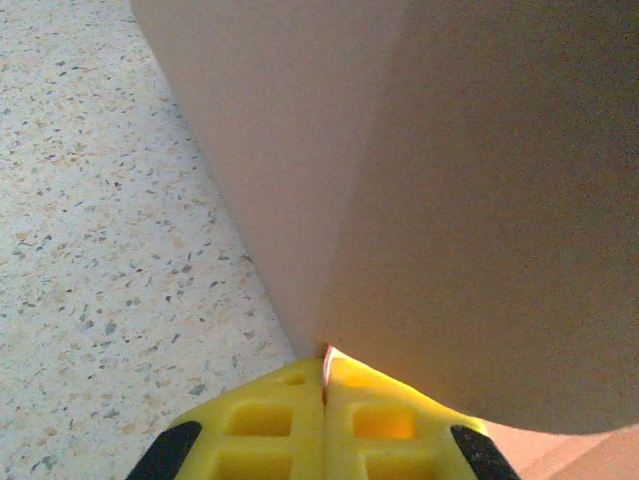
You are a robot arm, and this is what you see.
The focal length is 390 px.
[INFO] the spot at <211, 202> camera depth: 5.9 inches
[INFO] the spot at <134, 103> depth: 7.0 inches
[INFO] the spot at <29, 153> depth beyond the spot at <265, 415>: 3.5 inches
[INFO] the spot at <194, 283> camera depth: 5.1 inches
[INFO] the spot at <2, 214> observed depth: 5.6 inches
[INFO] range the spot at <194, 283> to the spot at <121, 145>: 3.0 inches
[INFO] the spot at <134, 103> → the spot at <211, 202> length: 2.8 inches
